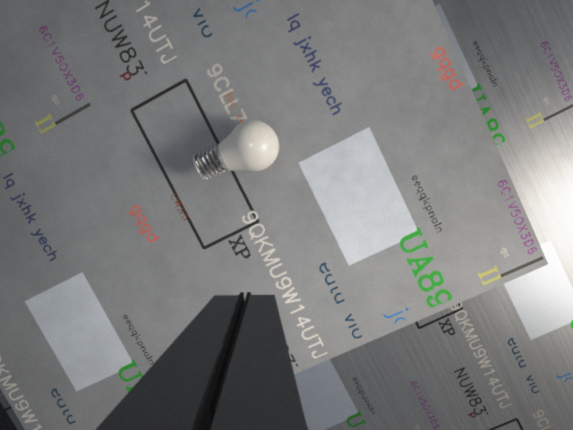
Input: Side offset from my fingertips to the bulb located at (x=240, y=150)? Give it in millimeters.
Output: left by 18
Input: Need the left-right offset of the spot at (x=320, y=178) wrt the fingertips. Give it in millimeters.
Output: right by 28
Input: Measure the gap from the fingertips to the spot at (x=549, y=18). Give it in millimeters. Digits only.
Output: 238
